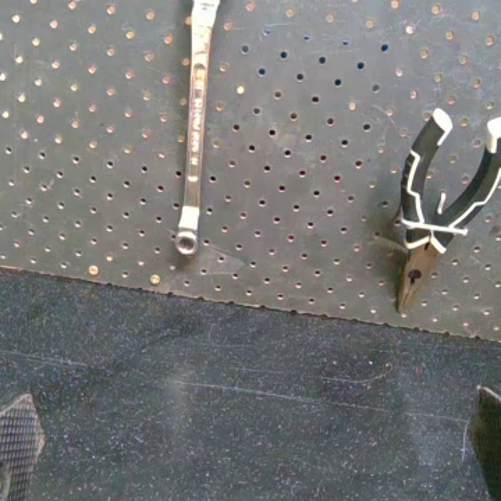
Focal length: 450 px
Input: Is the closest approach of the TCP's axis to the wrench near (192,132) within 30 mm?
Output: No.
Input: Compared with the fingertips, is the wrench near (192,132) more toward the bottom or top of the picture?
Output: Top.
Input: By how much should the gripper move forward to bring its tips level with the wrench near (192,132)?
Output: About 248 mm.
